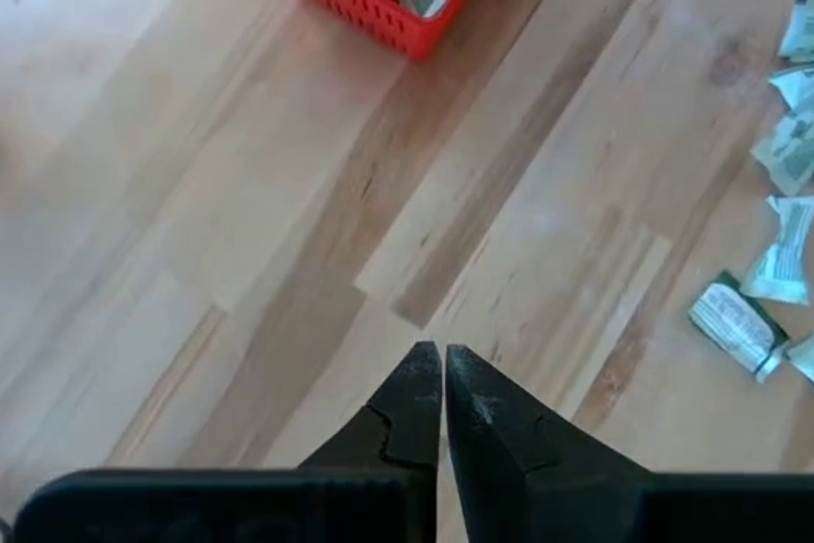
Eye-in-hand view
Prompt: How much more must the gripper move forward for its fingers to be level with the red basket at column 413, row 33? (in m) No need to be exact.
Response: Roughly 0.18 m.

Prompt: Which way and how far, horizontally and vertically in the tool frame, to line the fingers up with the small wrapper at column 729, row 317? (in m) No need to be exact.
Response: 0.16 m right; 0.05 m down.

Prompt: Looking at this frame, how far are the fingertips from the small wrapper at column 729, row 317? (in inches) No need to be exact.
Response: Roughly 9 in.

